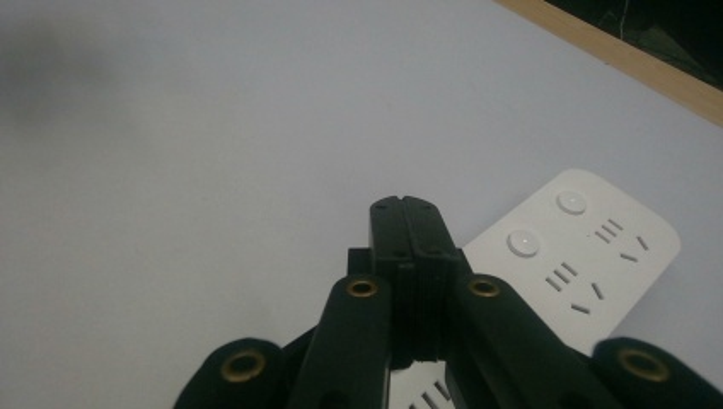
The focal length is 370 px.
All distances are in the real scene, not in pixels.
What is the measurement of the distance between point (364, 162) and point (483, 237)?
3.98 inches

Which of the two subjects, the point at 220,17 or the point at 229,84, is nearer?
the point at 229,84

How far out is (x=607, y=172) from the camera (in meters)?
0.256

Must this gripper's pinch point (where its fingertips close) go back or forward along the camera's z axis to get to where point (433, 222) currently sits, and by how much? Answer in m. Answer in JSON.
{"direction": "back", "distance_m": 0.023}

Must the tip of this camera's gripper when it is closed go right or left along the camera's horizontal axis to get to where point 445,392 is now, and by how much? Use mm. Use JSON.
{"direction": "right", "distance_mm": 22}

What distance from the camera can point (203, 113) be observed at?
27.6cm

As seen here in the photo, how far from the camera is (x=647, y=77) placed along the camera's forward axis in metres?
0.353

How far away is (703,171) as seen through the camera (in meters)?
0.260

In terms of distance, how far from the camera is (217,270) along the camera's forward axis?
0.197 m

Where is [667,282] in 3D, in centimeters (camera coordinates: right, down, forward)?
(17.1, 4.4, 20.6)

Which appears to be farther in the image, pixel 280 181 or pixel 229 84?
pixel 229 84

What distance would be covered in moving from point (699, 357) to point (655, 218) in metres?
0.069

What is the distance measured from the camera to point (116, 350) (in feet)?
0.559

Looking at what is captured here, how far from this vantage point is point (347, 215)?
224 mm

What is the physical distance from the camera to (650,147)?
273mm

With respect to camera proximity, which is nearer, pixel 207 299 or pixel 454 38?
pixel 207 299

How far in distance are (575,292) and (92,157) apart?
0.960ft

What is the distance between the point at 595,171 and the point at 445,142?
0.344 feet

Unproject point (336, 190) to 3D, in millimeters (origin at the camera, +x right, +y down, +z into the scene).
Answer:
(-15, -9, 235)

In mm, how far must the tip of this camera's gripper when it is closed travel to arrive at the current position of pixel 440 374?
67

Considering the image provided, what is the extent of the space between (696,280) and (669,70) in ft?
0.889

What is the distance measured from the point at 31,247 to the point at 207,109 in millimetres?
138

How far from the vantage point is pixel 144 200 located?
0.224m

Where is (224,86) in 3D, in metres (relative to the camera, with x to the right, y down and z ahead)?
(-0.110, -0.095, 0.297)

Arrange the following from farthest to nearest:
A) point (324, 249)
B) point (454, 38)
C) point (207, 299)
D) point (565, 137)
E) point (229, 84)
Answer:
point (454, 38)
point (229, 84)
point (565, 137)
point (324, 249)
point (207, 299)

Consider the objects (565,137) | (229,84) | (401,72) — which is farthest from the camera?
(401,72)

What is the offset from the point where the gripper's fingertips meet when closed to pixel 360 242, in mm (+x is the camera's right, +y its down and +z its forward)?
(-9, 16, 100)
